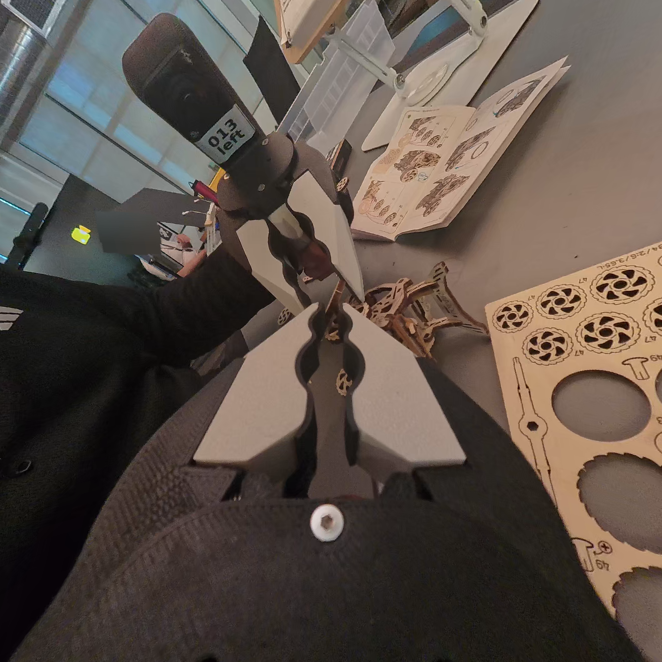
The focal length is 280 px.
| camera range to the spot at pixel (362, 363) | 0.094 m |
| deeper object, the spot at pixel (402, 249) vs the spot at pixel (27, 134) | The spot at pixel (27, 134) |
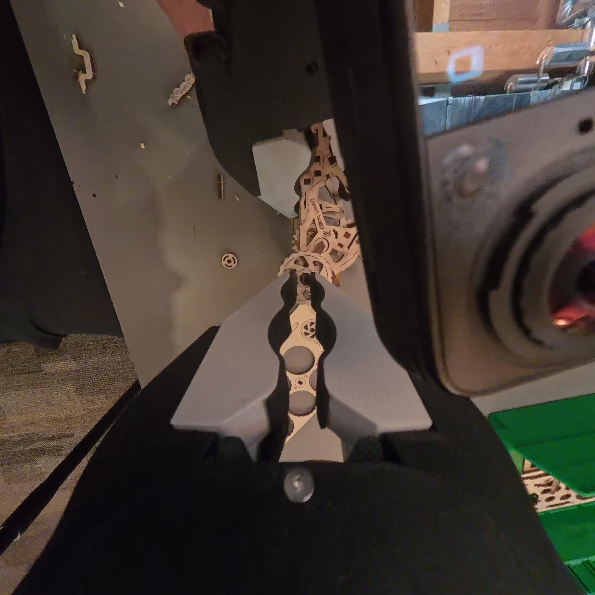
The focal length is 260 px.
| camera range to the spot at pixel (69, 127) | 0.200 m |
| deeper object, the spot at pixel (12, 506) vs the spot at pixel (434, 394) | The spot at pixel (12, 506) |
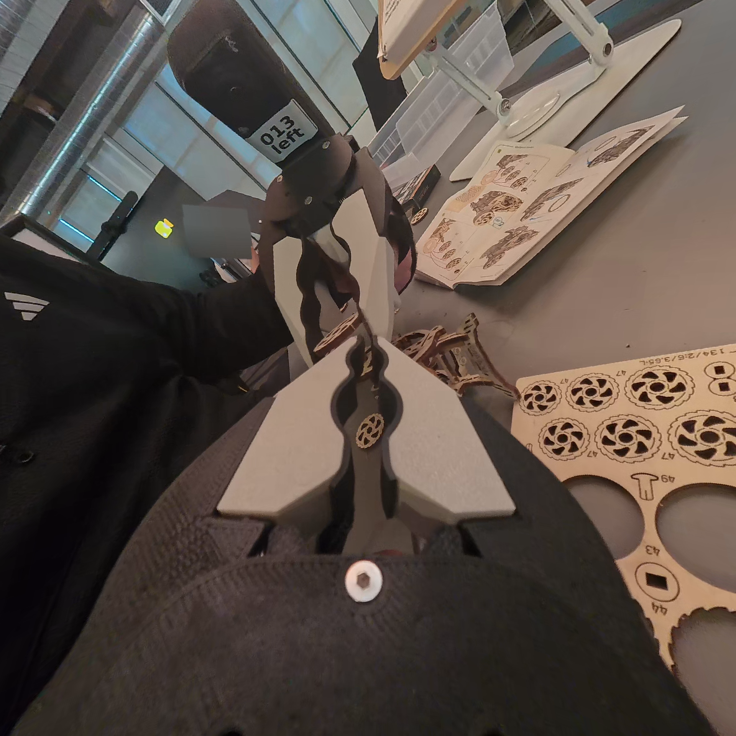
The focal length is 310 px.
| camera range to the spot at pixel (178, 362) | 0.369 m |
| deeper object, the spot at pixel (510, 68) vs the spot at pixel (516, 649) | The spot at pixel (510, 68) |
